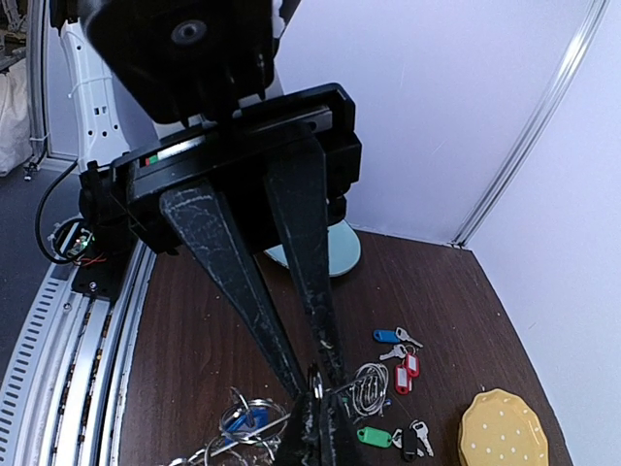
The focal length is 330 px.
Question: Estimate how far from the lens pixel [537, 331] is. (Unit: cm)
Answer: approx. 55.1 cm

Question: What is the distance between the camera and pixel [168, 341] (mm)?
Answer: approx. 367 mm

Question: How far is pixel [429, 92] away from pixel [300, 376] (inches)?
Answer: approx. 24.0 in

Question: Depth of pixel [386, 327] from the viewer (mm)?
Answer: approx. 502 mm

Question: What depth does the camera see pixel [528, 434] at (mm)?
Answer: approx. 387 mm

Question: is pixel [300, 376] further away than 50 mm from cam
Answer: yes

